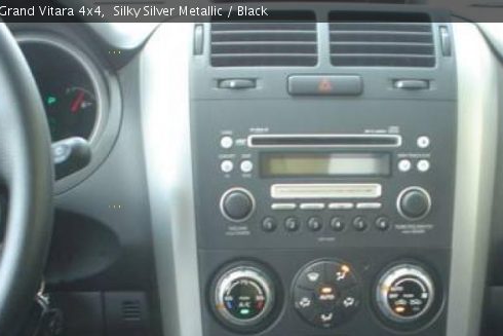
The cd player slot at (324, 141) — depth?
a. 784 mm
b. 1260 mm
b
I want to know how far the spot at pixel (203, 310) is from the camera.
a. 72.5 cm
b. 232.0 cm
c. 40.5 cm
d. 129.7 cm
d
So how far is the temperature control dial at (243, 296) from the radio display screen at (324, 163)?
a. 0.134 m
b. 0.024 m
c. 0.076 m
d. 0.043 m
a
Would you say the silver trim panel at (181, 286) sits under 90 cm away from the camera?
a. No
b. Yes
a
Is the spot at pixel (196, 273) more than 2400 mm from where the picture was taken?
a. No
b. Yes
a
